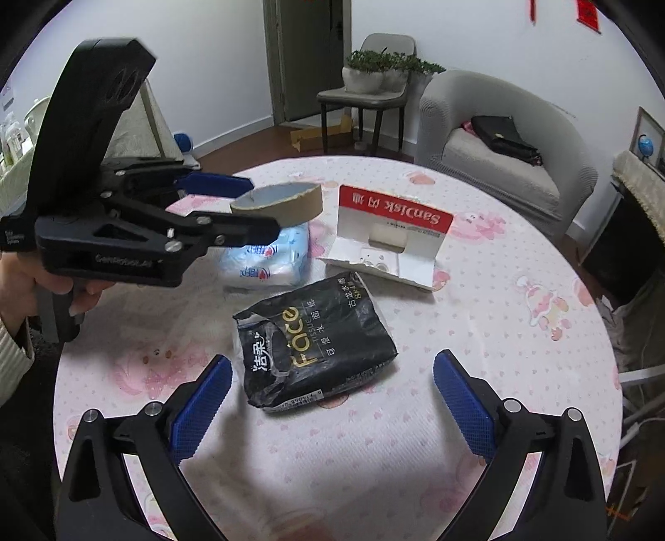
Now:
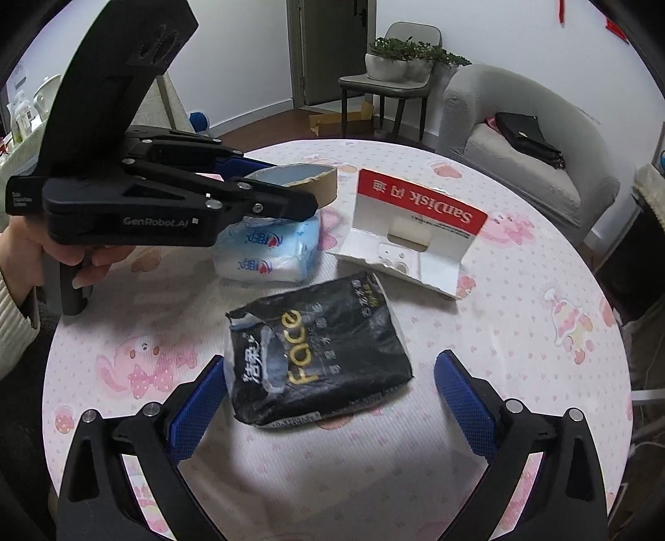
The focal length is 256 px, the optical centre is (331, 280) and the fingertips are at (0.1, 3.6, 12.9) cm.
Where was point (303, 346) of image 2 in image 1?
[302, 335]
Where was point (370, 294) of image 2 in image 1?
[354, 289]
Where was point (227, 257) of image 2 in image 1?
[230, 267]
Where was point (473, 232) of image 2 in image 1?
[443, 231]
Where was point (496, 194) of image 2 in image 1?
[469, 196]
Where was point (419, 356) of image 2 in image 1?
[403, 341]
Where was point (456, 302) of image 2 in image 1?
[432, 293]
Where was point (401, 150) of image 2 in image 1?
[379, 163]
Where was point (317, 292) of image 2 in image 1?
[310, 290]
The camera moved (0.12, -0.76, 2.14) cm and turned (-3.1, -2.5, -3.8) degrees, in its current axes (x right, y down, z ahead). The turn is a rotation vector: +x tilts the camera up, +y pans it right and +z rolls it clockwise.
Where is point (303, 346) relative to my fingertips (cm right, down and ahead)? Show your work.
Same point in image 1: (302, 335)
Lens distortion: small
With the camera's turn undone = (302, 335) rotated by (3.1, 2.5, 3.8) degrees = (310, 319)
Disparity in y = 319 − 346 = -27 px
Pixels from centre = 319 − 280 = 39 px
Depth = (focal length × move down − pixels from centre × move ahead) ÷ disparity = (256 × (-0.76) − 39 × 2.14) ÷ (-27) = (-194.56 − 83.46) ÷ (-27) = -278.02 ÷ (-27) = 10.3 cm
Right of the camera = (x − centre x) × depth ÷ focal length = (303 − 331) × 10.3 ÷ 256 = -1.1 cm
Down from the camera = (y − centre y) × depth ÷ focal length = (346 − 280) × 10.3 ÷ 256 = 2.7 cm
Offset = (right, down, depth) − fingertips = (-1.1, 2.7, 10.3) − (0.1, 3.6, 12.9) = (-1.2, -0.9, -2.6) cm
Between the fingers? maybe
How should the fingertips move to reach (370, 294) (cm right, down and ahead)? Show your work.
Same point in image 1: (354, 289)
Lens distortion: small
With the camera's turn undone = (354, 289) rotated by (3.1, 2.5, 3.8) degrees = (365, 277)
Disparity in y = 277 − 294 = -17 px
Pixels from centre = 277 − 280 = -3 px
Depth = (focal length × move down − pixels from centre × move ahead) ÷ disparity = (256 × (-0.76) − (-3) × 2.14) ÷ (-17) = (-194.56 − (-6.42)) ÷ (-17) = -188.14 ÷ (-17) = 11.1 cm
Right of the camera = (x − centre x) × depth ÷ focal length = (370 − 331) × 11.1 ÷ 256 = 1.7 cm
Down from the camera = (y − centre y) × depth ÷ focal length = (294 − 280) × 11.1 ÷ 256 = 0.6 cm
Offset = (right, down, depth) − fingertips = (1.7, 0.6, 11.1) − (0.1, 3.6, 12.9) = (1.6, -3.0, -1.8) cm
Between the fingers? no
